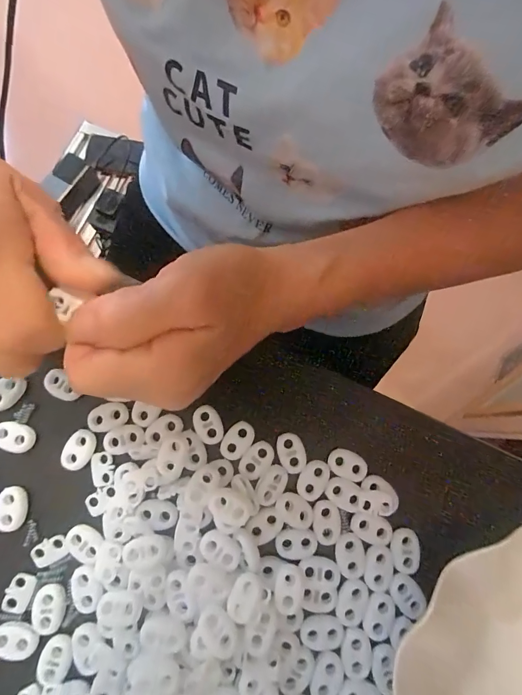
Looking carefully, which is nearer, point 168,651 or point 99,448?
point 168,651

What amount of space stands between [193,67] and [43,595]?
0.287 m

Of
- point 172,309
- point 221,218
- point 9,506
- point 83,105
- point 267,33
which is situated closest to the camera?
point 172,309

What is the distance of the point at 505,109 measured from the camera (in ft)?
0.479

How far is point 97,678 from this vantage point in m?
0.183

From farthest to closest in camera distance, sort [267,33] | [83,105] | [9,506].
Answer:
[83,105] > [9,506] > [267,33]

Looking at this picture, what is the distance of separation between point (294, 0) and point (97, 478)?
0.820ft

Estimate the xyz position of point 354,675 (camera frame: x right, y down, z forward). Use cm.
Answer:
(4.7, 16.7, 18.6)

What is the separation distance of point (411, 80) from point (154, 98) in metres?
0.158

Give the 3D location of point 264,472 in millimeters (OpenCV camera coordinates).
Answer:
(2, 69, 202)

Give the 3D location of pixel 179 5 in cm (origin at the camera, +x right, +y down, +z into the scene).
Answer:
(-3.8, -15.8, 16.9)

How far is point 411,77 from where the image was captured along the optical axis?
0.496 ft

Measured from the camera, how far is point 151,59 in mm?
202

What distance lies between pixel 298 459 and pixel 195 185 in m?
0.236

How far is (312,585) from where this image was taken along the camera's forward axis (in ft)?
0.632

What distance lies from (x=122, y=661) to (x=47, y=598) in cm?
5.0

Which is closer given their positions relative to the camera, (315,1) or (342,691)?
(315,1)

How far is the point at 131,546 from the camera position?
0.191 m

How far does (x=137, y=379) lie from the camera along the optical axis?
142 millimetres

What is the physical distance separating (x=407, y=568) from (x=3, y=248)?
24.0 cm

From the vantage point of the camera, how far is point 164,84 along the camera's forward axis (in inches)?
8.42

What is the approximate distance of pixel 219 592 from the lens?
0.183 m
